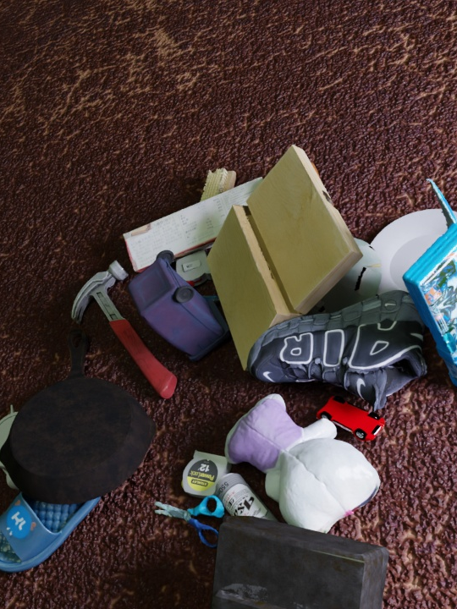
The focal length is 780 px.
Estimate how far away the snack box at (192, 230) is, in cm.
134.9
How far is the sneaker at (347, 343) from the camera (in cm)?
104.5
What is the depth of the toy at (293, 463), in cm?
101.1
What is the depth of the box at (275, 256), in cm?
116.3
